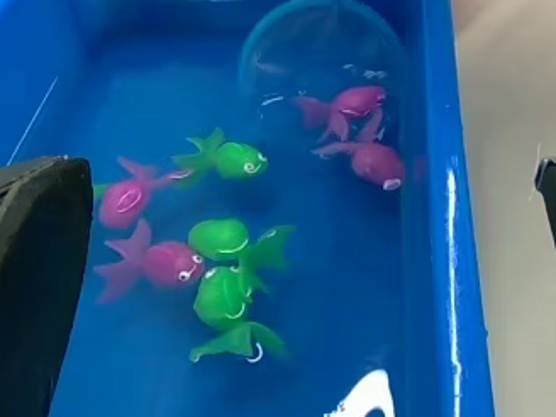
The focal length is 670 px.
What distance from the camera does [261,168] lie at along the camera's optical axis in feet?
0.893

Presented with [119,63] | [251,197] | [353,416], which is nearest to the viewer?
[353,416]

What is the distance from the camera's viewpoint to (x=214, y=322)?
228 mm

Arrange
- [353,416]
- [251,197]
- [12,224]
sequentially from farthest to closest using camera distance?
1. [251,197]
2. [353,416]
3. [12,224]

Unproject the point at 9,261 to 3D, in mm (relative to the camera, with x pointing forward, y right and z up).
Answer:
(66, -27, -5)

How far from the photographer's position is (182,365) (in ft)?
0.748

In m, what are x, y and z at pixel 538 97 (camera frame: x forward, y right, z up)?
(0.327, 0.126, 0.054)

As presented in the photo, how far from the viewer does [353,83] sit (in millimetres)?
312

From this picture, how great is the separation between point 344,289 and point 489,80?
0.514ft

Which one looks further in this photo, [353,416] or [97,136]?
[97,136]

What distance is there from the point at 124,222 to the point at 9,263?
0.210 m

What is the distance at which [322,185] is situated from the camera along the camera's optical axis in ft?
0.892

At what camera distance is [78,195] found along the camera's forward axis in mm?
90

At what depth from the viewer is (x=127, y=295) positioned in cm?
24.9

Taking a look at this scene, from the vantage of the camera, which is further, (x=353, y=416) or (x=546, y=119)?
(x=546, y=119)

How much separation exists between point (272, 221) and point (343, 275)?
0.126 ft

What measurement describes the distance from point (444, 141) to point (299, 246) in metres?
0.075

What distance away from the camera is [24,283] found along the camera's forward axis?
0.069 m

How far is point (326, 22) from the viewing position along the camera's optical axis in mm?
317

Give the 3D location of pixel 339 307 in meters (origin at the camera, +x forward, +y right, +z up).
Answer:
(0.234, 0.021, -0.034)

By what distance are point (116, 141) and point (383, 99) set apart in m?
0.125

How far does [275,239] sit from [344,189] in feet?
0.126

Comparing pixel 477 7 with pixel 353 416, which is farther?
pixel 477 7
